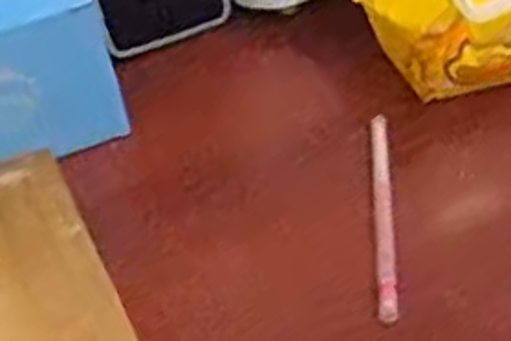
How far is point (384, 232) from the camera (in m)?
0.501
